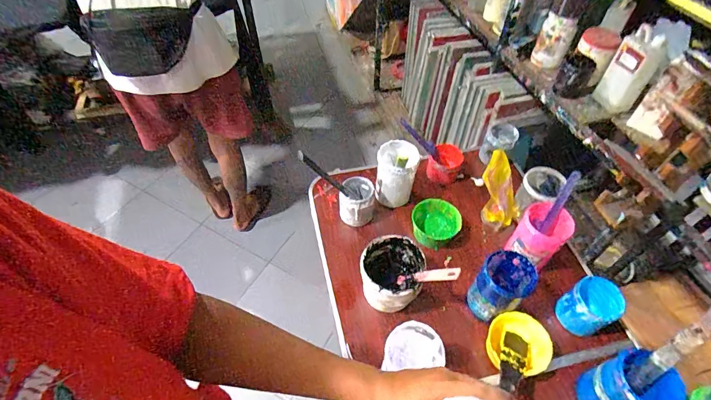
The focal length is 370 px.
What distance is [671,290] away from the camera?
53.85 inches

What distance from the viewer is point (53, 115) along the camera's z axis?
177.3 centimetres

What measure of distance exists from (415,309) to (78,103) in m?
1.851

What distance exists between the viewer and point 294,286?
4.807 feet

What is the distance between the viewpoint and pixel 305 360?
410mm

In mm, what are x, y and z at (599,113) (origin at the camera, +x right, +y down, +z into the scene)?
(712, -254, 1093)

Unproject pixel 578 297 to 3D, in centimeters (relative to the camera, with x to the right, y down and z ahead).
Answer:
(43.6, 19.1, 73.3)

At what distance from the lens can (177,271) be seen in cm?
38.8

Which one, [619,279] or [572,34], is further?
[619,279]

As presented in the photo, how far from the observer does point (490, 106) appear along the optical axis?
1.370 metres

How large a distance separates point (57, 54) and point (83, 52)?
11.7cm

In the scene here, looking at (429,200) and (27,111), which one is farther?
(27,111)

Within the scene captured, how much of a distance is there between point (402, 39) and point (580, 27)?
1123 mm

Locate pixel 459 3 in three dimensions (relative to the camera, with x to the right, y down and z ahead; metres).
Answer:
(0.424, -0.799, 1.520)

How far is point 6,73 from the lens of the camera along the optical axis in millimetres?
1646

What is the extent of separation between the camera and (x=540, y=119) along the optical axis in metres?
1.304

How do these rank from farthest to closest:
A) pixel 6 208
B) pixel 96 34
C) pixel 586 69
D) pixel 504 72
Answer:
pixel 504 72 > pixel 586 69 > pixel 96 34 > pixel 6 208

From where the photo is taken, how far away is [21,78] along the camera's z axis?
1673 mm

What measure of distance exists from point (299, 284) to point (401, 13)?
1.451m

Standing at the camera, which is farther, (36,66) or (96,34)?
(36,66)

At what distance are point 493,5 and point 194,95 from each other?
1078 millimetres

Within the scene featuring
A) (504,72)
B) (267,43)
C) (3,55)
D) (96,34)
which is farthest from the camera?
(267,43)

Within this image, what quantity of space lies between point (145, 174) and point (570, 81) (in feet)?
5.754
